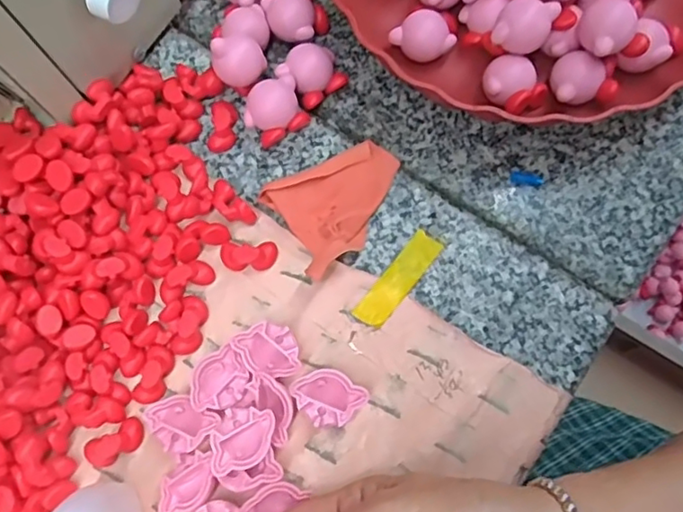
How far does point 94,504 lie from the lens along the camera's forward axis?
268mm

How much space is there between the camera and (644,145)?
36.1cm

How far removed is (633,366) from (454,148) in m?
0.838

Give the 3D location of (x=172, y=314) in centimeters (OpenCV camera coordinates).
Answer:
(-9.0, 3.1, 31.6)

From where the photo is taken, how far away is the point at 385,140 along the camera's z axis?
0.367m

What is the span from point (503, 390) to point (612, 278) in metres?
0.090

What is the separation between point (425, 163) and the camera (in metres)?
0.362

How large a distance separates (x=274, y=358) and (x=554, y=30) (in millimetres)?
240

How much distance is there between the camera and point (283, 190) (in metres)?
0.342

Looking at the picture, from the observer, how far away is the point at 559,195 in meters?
0.354

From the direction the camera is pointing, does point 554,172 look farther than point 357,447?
Yes

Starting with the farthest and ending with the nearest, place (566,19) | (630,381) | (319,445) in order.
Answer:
(630,381) → (566,19) → (319,445)

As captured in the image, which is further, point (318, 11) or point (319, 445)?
point (318, 11)

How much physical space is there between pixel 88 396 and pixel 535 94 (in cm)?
29.5

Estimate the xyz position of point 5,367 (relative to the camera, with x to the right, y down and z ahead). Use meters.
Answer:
(-0.173, 0.058, 0.304)

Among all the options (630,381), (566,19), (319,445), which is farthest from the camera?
(630,381)

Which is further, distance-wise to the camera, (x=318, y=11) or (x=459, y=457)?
(x=318, y=11)

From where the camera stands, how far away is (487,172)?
358 millimetres

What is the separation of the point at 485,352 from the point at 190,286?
16.5 centimetres

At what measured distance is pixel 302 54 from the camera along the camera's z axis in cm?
35.2

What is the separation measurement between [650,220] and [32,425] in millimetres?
354

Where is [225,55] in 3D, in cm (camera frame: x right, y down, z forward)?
(-6.5, -11.3, 33.5)

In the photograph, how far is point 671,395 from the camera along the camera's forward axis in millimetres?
1046
